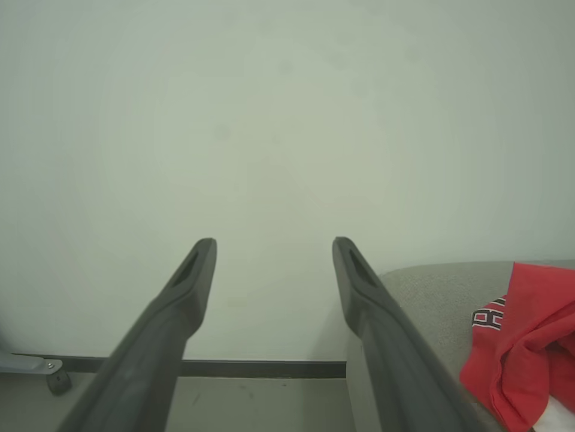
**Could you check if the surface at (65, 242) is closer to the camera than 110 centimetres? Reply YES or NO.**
YES.

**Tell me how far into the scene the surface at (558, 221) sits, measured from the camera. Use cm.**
49.9 centimetres.

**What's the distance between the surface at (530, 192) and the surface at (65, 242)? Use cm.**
87.6 centimetres.

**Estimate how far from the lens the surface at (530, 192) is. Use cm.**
49.0 centimetres.

